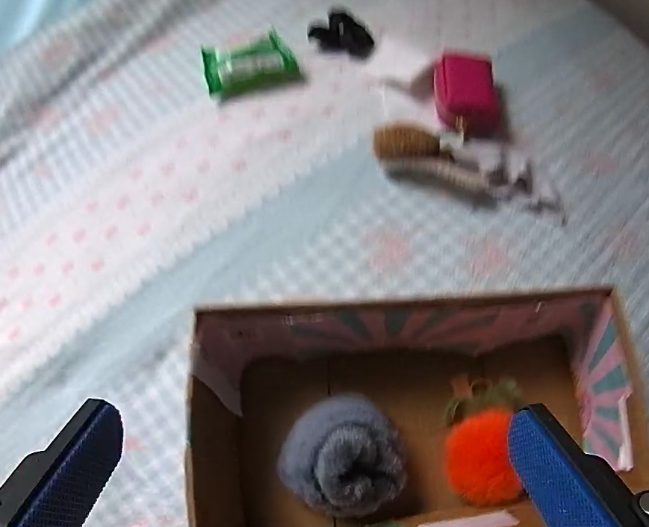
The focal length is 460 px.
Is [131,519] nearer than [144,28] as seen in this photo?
Yes

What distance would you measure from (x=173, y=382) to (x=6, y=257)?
0.262m

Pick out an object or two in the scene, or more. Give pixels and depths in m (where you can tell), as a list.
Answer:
- cardboard box (213, 490): 0.276 m
- bed (33, 237): 0.445 m
- grey fur roll (345, 451): 0.280 m
- pink pouch (464, 89): 0.459 m
- black hair tie (341, 35)
- grey cloth (530, 188): 0.442 m

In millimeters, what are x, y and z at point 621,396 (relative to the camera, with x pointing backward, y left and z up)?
(-276, -218, -96)

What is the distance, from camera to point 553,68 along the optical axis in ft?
1.736

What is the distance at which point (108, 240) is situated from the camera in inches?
17.33

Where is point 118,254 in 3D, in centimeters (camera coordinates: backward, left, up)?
(-43.3, 20.8, 1.0)

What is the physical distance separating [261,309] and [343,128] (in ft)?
0.875

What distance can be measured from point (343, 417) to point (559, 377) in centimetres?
20.2

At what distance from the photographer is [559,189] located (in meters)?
0.450

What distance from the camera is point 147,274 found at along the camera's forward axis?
0.423 metres

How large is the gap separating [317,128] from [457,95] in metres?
0.156

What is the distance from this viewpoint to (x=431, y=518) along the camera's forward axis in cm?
29.4

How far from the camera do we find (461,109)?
17.85 inches

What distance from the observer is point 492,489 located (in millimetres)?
283

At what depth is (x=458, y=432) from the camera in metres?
0.315

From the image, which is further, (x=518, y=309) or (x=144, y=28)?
(x=144, y=28)

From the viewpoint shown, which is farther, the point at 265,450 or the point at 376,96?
the point at 376,96
